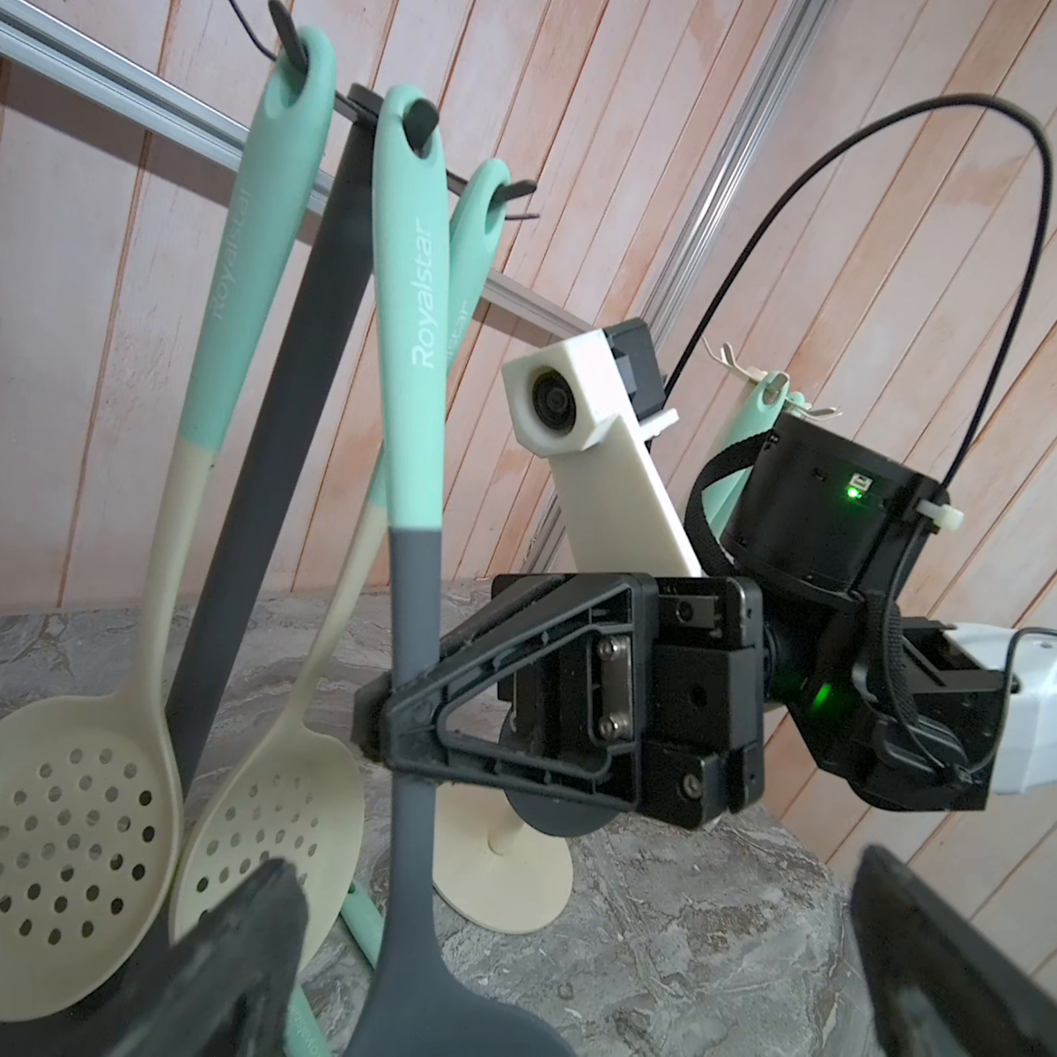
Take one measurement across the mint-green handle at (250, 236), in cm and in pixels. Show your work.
Physical size ≈ 1.8 cm
Opposite edges: (223, 228), (290, 248)
Apparent size = √((290 - 223)² + (248 - 228)²) = 70 px
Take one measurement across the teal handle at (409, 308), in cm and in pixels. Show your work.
Physical size ≈ 1.7 cm
Opposite edges: (377, 309), (448, 307)
Apparent size = √((448 - 377)² + (309 - 307)²) = 71 px
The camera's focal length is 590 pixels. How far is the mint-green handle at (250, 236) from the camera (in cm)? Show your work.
Depth = focal length · physical size / apparent size = 590 · 1.8 / 70 = 15.2 cm
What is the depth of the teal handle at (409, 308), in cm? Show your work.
Depth = focal length · physical size / apparent size = 590 · 1.7 / 71 = 14.1 cm
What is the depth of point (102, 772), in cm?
23.1
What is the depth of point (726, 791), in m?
0.164
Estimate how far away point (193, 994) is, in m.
0.066
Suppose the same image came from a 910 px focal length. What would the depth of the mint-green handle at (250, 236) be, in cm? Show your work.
Depth = focal length · physical size / apparent size = 910 · 1.8 / 70 = 23.4 cm
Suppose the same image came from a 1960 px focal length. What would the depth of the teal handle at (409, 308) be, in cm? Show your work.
Depth = focal length · physical size / apparent size = 1960 · 1.7 / 71 = 46.9 cm
